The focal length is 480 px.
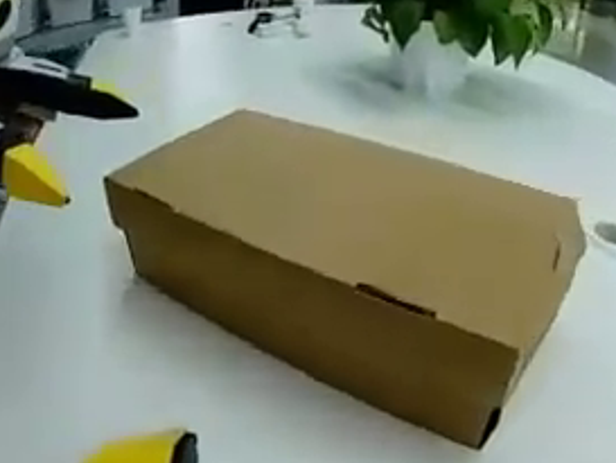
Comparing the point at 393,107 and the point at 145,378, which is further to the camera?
the point at 393,107

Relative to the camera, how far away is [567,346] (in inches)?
11.36

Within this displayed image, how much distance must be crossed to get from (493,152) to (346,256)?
15.78 inches

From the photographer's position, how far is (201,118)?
2.233 ft

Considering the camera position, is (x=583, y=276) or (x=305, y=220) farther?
(x=583, y=276)

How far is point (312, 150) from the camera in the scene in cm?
34.8

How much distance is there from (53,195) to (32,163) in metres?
0.023

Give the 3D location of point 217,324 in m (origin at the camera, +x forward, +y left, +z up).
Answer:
(0.329, 0.065, -0.064)

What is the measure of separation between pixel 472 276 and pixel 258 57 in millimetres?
886

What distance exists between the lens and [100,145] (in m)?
0.619

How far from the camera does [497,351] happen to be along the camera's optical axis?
0.610 feet

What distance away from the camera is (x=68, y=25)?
6.942ft

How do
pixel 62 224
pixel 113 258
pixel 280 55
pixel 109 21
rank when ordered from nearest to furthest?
pixel 113 258 < pixel 62 224 < pixel 280 55 < pixel 109 21

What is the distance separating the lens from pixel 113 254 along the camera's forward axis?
406 millimetres

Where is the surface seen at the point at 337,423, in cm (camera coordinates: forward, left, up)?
(25.9, -1.3, -11.0)

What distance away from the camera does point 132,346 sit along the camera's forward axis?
1.032 feet

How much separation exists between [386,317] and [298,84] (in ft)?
2.169

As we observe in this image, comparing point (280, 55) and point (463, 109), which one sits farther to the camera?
point (280, 55)

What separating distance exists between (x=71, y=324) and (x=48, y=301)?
42 mm

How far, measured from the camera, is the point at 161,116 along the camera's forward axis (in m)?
0.696

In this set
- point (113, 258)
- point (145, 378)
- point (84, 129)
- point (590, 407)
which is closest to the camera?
point (590, 407)

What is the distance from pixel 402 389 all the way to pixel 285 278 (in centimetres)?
8.5

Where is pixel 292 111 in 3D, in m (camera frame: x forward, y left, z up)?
(0.686, 0.027, 0.174)
